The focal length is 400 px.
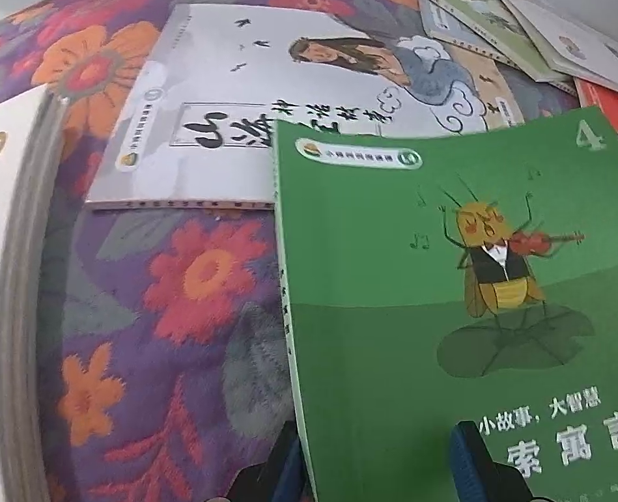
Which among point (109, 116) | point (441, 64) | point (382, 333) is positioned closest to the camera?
point (382, 333)

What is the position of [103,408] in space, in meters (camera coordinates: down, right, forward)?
(0.047, -0.070, 0.113)

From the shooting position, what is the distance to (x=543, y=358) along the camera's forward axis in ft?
0.391

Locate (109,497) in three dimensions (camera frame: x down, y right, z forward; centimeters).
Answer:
(7.3, -6.9, 9.9)

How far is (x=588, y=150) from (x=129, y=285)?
0.204 m

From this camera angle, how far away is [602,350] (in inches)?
4.45

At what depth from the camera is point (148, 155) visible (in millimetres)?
160

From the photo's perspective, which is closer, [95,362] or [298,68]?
[95,362]

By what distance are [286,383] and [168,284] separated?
0.055 metres

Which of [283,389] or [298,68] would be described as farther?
[298,68]

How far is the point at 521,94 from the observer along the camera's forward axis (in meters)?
0.236

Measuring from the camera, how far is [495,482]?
0.070 metres

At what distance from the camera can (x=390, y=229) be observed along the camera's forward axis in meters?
0.151

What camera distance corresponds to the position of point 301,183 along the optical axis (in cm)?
15.6

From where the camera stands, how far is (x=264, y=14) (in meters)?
0.226

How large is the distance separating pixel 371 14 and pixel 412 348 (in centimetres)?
23.7

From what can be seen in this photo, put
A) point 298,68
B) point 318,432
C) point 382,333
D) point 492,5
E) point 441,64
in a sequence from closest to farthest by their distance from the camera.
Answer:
point 318,432 → point 382,333 → point 298,68 → point 441,64 → point 492,5

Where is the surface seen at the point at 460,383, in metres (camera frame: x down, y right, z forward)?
(0.043, 0.050, 0.120)

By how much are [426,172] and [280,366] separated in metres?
0.103

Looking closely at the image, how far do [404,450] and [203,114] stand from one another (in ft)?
0.533

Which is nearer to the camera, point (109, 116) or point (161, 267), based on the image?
point (161, 267)

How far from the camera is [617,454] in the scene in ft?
0.305
